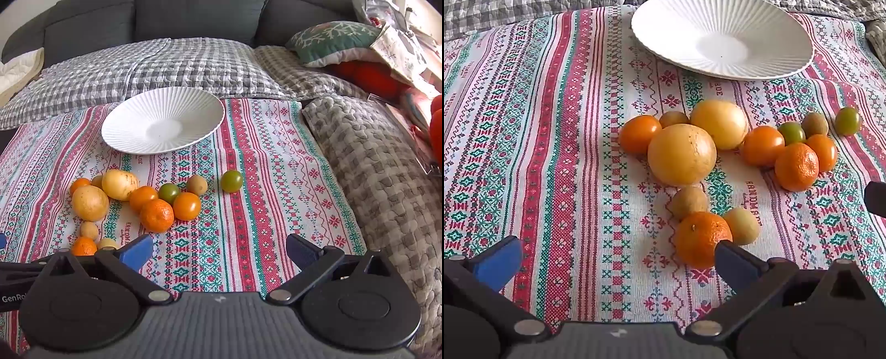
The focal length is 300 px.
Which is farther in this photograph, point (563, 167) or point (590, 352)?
point (563, 167)

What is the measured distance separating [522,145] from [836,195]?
289 mm

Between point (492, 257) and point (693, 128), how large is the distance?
6.18 inches

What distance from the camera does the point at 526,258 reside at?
0.197m

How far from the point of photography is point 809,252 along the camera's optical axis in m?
0.208

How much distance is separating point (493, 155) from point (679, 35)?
25.3 cm

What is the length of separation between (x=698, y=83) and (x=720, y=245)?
0.667 feet

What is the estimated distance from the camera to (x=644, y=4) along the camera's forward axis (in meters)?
0.331

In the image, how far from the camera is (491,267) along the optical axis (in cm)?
10.1

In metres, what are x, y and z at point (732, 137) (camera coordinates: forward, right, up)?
(0.233, 0.054, 0.033)

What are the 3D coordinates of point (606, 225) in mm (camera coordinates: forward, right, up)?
(212, -41, -33)

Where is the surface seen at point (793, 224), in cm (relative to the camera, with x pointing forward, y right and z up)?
(22.3, 10.4, -3.6)

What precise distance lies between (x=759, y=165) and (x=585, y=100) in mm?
171

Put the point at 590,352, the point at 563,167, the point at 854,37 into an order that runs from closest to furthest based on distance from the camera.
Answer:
the point at 590,352, the point at 563,167, the point at 854,37

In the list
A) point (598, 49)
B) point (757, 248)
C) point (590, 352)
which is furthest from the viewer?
point (598, 49)

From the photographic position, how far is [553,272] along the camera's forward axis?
192 millimetres

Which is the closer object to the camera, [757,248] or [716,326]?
[716,326]

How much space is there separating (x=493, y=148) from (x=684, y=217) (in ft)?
0.618

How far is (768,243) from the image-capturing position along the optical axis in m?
0.213

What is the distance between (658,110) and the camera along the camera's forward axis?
0.283m

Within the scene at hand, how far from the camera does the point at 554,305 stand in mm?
179

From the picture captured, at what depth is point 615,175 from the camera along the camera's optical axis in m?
0.236
